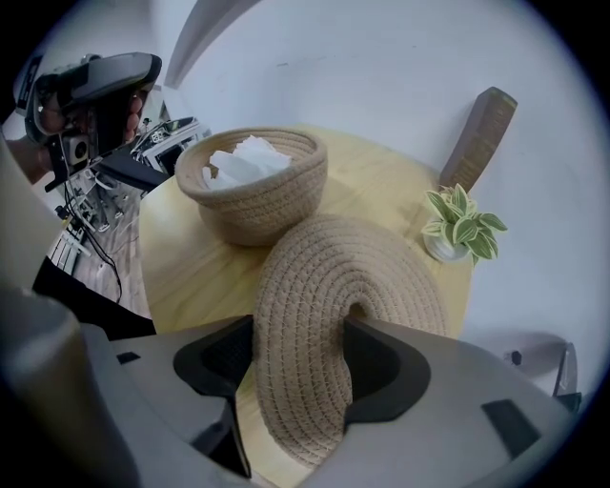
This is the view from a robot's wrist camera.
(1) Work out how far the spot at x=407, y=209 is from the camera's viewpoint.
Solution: about 187 millimeters
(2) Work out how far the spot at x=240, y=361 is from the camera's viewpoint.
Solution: about 67 millimeters
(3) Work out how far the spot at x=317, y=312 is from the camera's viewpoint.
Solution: about 93 millimeters
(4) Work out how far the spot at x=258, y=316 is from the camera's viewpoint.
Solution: about 89 millimeters
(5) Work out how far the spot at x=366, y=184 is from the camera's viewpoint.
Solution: about 221 millimeters
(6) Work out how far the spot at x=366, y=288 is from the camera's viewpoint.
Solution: about 99 millimeters
